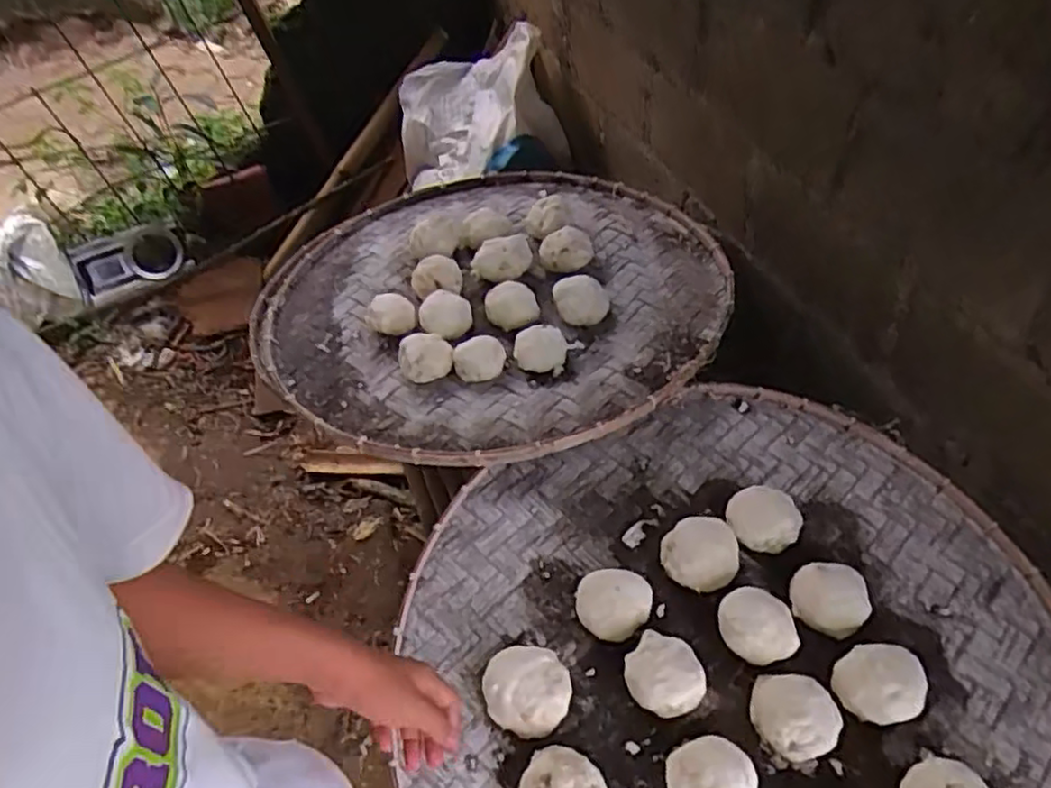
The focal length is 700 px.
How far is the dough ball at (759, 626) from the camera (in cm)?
74.8
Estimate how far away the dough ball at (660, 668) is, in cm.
71.7
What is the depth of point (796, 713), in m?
0.669
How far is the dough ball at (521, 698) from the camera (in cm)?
72.1
